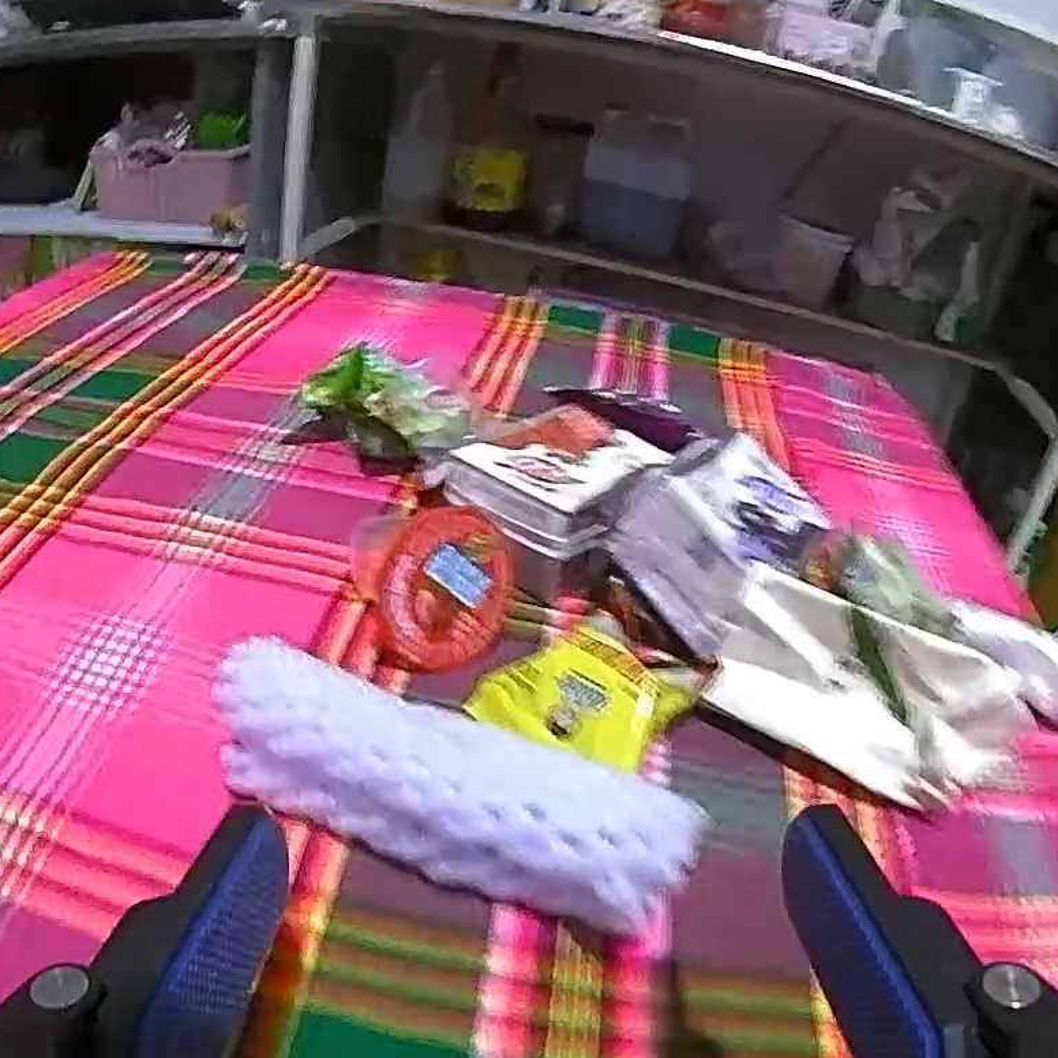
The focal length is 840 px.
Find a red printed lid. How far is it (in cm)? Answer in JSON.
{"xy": [446, 584], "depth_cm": 23.7}
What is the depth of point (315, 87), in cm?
84.2
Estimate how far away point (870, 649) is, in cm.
22.0
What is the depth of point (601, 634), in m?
0.23
